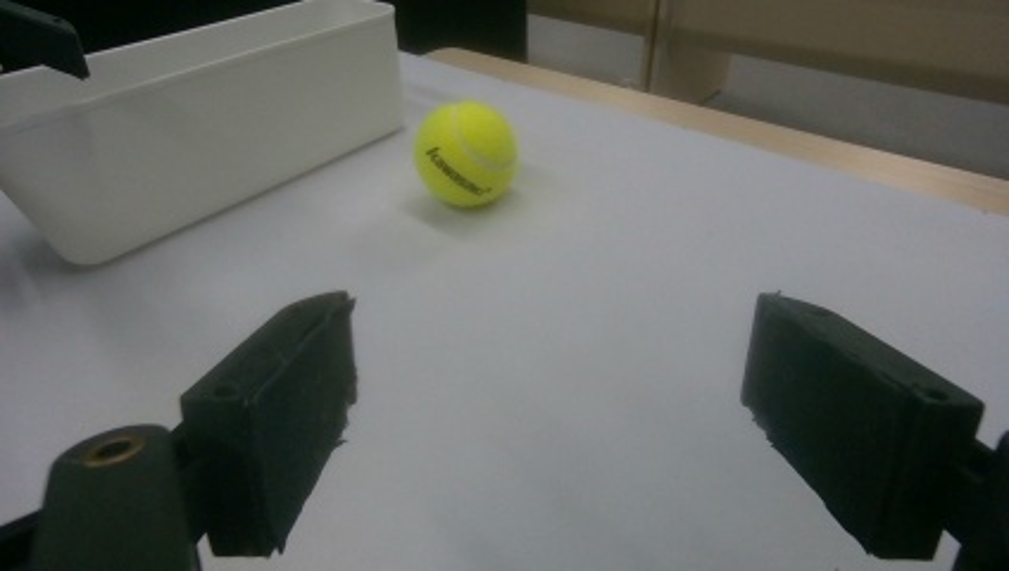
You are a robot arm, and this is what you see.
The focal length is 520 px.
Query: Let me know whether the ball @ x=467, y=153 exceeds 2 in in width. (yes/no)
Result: yes
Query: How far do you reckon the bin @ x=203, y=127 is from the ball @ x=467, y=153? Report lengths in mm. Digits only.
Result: 171
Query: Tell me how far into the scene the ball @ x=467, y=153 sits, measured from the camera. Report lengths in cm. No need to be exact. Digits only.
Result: 31
